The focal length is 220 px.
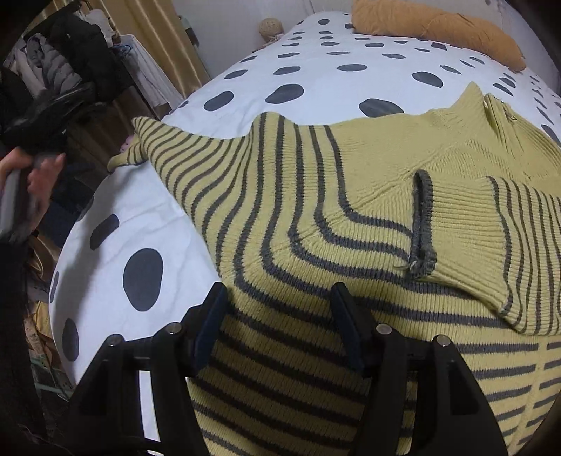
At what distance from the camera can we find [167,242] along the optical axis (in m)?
0.191

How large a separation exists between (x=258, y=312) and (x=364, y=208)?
9.4cm

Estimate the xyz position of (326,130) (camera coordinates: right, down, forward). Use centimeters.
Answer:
(4.7, -9.6, 18.7)

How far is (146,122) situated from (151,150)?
72 millimetres

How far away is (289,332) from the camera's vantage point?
11.1 centimetres

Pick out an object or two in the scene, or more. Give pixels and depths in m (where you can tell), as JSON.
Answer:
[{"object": "orange bolster pillow", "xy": [435, 31]}, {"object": "spotted bed", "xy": [140, 218], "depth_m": 0.225}]

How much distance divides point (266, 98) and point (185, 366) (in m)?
0.354

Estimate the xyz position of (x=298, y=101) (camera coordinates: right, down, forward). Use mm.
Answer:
(29, -181, 263)

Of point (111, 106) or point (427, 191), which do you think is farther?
point (111, 106)

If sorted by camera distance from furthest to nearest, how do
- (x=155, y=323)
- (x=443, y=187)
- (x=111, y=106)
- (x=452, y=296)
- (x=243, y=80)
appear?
1. (x=111, y=106)
2. (x=243, y=80)
3. (x=155, y=323)
4. (x=443, y=187)
5. (x=452, y=296)

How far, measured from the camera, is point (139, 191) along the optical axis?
0.850 ft

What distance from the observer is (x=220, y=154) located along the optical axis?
21.6cm

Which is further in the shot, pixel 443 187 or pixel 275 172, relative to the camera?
pixel 275 172

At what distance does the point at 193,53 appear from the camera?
4.024 ft

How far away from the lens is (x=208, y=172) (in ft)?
0.656

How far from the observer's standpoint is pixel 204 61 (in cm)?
144.9

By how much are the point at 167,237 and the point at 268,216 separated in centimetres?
11.2

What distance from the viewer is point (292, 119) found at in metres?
0.239
